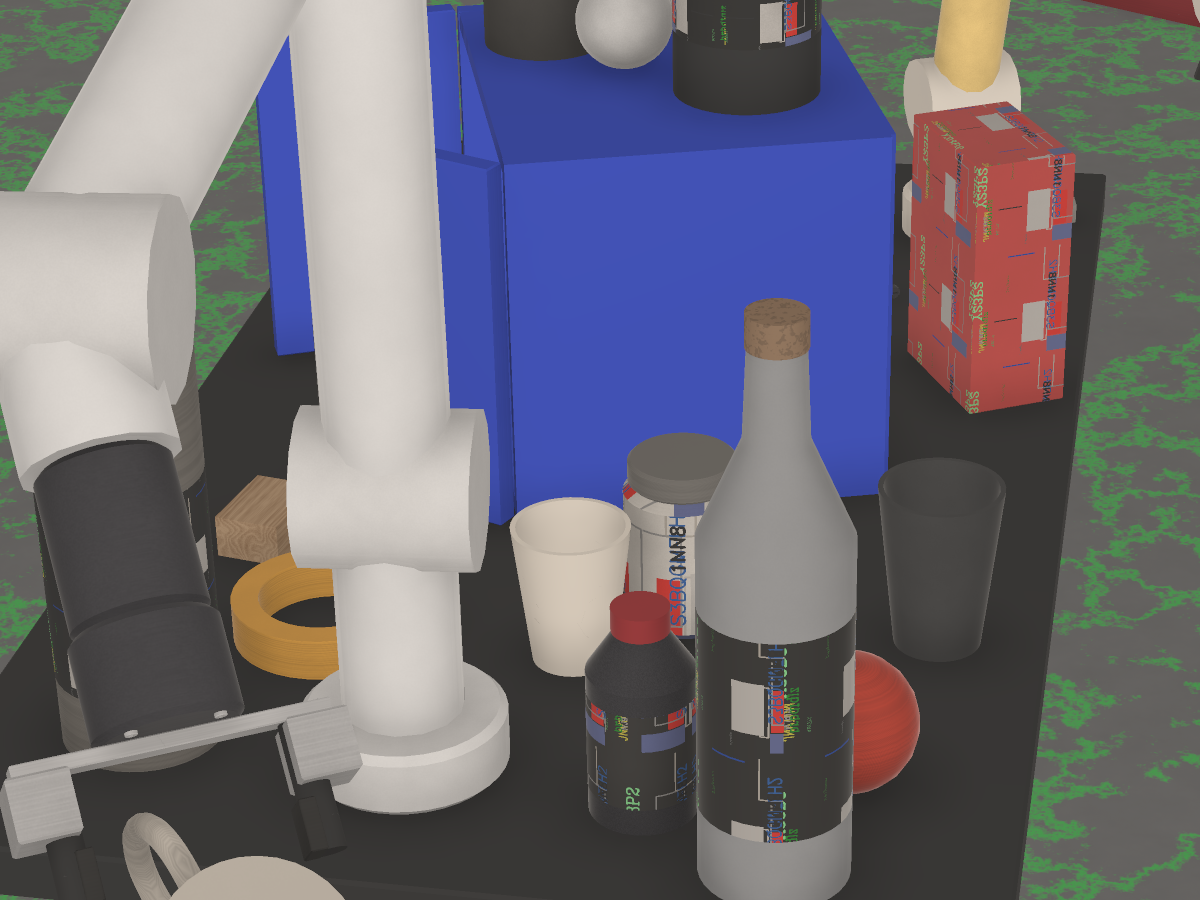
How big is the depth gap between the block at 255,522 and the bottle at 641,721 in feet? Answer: Approximately 0.9 ft.
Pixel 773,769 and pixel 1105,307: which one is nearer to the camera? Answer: Pixel 773,769.
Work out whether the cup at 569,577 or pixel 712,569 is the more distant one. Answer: The cup at 569,577.
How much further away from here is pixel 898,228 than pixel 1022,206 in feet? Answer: Approximately 1.1 ft.
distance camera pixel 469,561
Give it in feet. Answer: Approximately 4.9 ft.
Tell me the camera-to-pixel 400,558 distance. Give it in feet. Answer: Approximately 5.0 ft.
